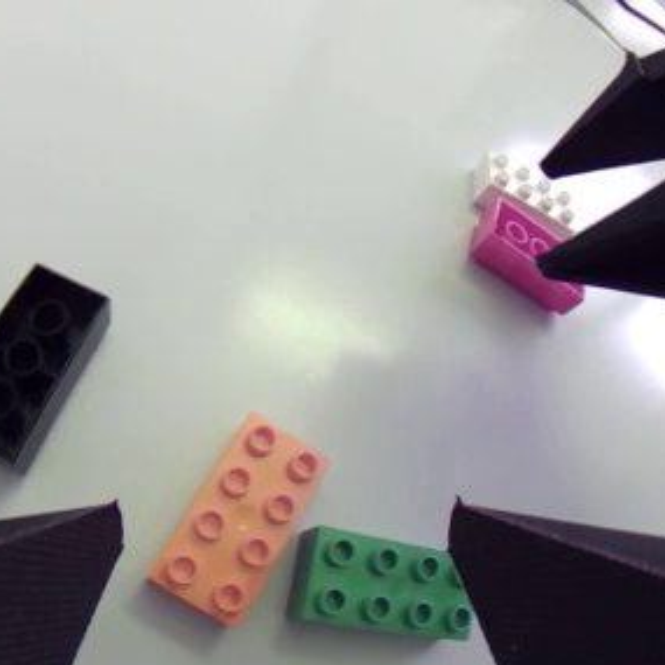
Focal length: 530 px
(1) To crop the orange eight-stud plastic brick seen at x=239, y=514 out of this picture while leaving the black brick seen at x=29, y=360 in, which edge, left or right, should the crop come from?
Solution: right
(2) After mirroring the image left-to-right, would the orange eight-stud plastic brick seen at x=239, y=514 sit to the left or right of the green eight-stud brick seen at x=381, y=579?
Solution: right
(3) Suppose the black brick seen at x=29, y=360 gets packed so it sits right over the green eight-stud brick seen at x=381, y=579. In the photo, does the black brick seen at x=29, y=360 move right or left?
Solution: right
